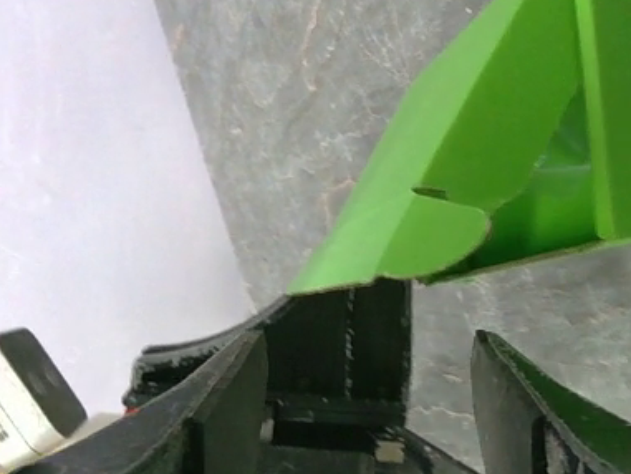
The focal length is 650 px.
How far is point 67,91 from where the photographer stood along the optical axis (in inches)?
27.66

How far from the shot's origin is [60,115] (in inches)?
27.66

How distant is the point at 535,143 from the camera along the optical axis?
0.516 feet

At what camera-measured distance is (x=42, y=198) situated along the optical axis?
703 mm

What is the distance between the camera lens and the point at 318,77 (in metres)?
0.393

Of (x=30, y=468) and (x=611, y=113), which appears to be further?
(x=611, y=113)

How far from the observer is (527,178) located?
0.156m

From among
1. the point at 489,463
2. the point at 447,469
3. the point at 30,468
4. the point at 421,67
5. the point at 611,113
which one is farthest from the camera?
the point at 447,469

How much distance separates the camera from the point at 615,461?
7.2 centimetres

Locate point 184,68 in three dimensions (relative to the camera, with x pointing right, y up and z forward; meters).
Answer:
(-0.125, 0.162, 0.647)

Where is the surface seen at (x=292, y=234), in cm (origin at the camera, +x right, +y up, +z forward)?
(-1.8, 0.2, 52.9)

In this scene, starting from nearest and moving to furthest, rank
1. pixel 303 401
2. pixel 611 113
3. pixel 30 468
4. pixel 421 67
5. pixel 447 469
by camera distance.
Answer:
pixel 30 468
pixel 611 113
pixel 303 401
pixel 421 67
pixel 447 469

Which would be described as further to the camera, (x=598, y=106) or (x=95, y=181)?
(x=95, y=181)

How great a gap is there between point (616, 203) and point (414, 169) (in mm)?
51

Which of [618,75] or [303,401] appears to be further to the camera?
[303,401]

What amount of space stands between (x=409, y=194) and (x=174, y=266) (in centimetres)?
63.0

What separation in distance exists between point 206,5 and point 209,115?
11.5cm

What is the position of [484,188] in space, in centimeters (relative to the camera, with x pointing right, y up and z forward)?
(4.1, 1.2, 15.5)

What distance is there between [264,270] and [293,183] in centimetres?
16.9

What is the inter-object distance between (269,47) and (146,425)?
0.384m

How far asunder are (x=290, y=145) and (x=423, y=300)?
0.164 metres

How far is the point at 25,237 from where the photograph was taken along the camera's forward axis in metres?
0.699

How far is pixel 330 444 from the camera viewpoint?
0.229 metres
